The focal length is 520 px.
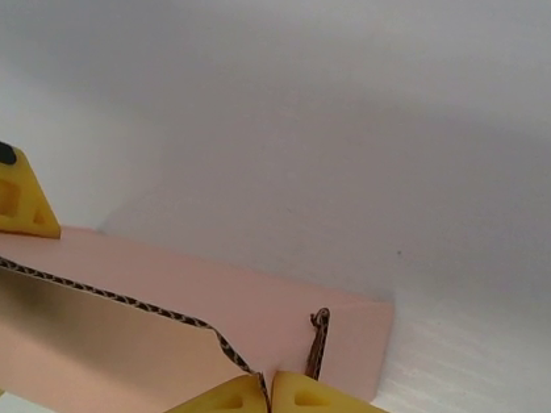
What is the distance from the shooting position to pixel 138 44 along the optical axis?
276 mm

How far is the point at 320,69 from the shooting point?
9.41 inches

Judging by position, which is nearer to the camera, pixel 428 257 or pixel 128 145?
pixel 428 257

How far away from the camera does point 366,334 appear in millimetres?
170

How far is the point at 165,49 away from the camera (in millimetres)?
269

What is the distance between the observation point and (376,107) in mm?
227

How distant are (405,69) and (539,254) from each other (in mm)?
94

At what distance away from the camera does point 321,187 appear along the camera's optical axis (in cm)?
22.7

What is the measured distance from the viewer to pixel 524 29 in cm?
21.4

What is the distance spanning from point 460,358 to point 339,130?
0.106m

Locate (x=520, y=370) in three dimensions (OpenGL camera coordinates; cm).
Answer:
(8.9, -6.0, -18.9)

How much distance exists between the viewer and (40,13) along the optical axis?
0.997 ft

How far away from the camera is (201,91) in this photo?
25.6 cm

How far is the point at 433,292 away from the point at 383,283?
0.020 meters

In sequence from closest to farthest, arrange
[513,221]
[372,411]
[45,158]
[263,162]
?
1. [372,411]
2. [513,221]
3. [263,162]
4. [45,158]

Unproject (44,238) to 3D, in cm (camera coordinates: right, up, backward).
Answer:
(-8.0, -1.1, -17.4)

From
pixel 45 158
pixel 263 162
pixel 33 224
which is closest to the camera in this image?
pixel 33 224

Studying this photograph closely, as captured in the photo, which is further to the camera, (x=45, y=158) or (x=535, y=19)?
(x=45, y=158)

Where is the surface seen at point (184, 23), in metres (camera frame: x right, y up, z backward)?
(-0.048, 0.096, -0.268)

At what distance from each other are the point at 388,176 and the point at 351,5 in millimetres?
85

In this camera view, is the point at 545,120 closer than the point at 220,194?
Yes

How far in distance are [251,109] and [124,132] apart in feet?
0.234
